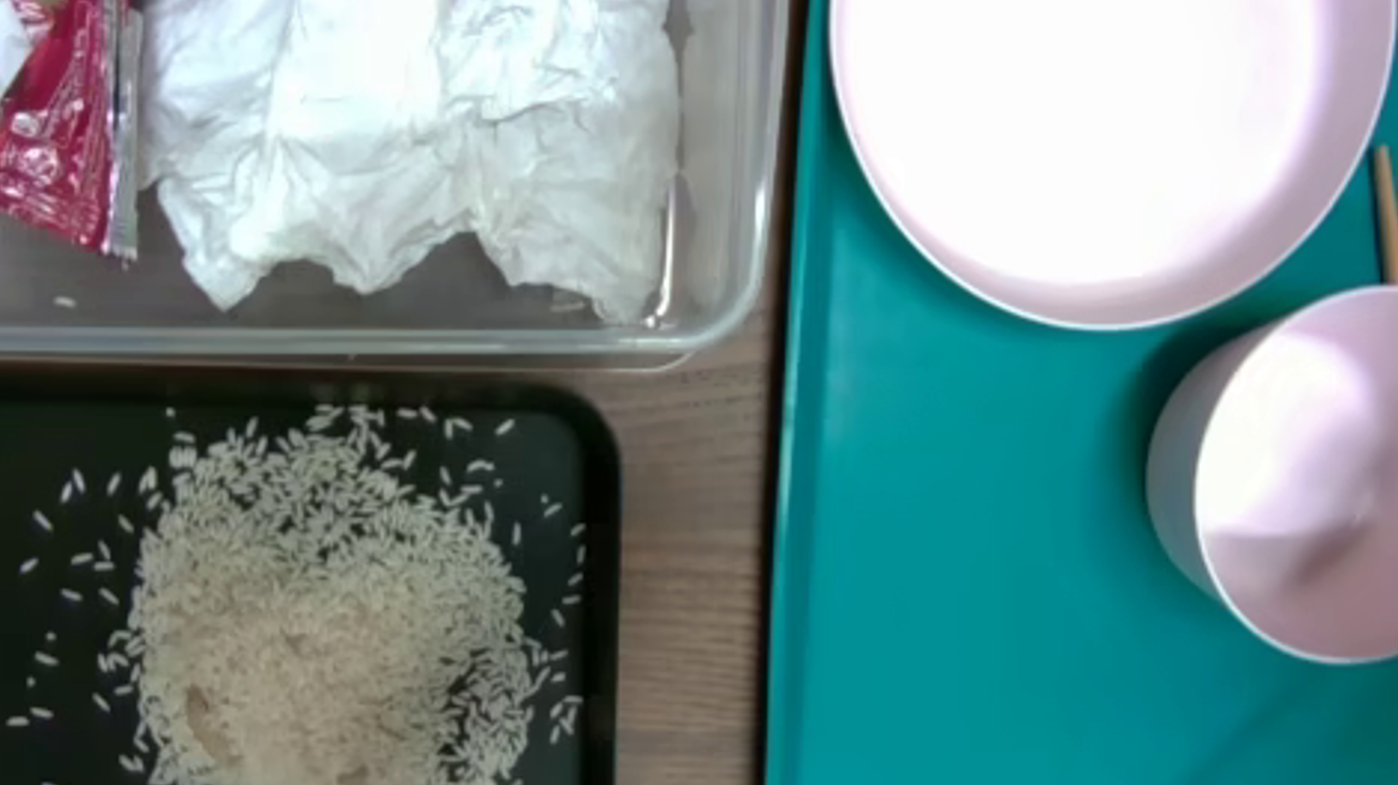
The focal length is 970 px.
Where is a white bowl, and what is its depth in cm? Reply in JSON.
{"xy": [1113, 135], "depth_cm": 32.6}
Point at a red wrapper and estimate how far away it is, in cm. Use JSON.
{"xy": [60, 141], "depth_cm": 25.0}
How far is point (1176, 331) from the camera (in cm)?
34.0
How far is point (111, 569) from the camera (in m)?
0.31
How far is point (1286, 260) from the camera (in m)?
0.34
